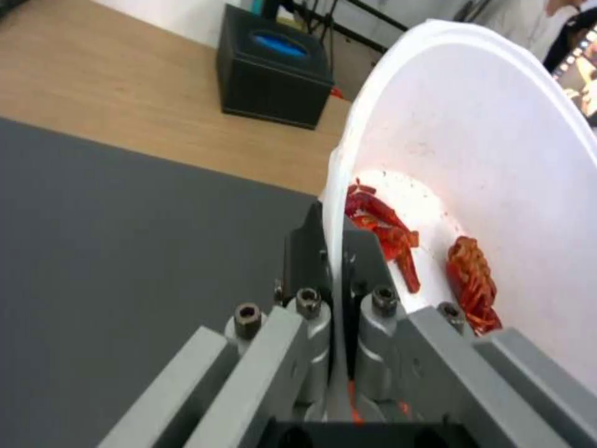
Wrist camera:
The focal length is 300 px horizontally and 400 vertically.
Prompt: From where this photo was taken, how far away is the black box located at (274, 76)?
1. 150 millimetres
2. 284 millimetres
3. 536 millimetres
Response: 3.

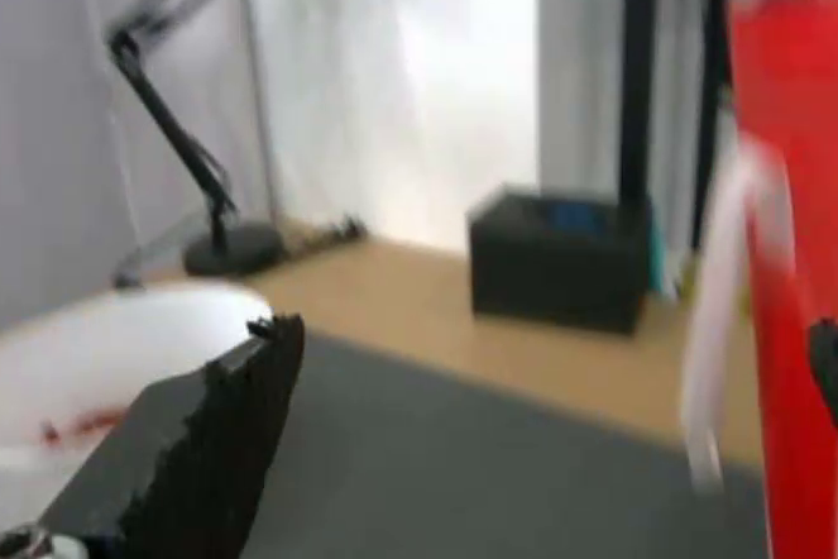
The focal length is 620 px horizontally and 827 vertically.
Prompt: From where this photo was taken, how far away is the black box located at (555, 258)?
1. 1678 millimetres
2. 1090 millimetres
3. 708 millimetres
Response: 3.

